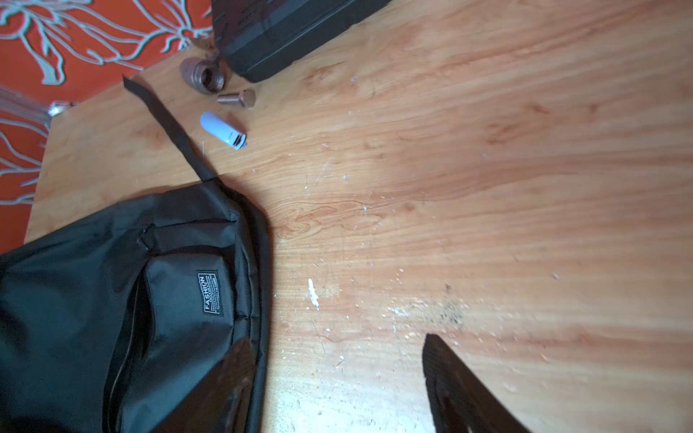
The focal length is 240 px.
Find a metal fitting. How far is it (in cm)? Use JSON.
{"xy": [200, 73], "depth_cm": 35.5}
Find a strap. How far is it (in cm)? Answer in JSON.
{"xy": [171, 127], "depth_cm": 42.1}
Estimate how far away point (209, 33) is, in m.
0.447
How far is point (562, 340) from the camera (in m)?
0.186
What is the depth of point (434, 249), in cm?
23.2
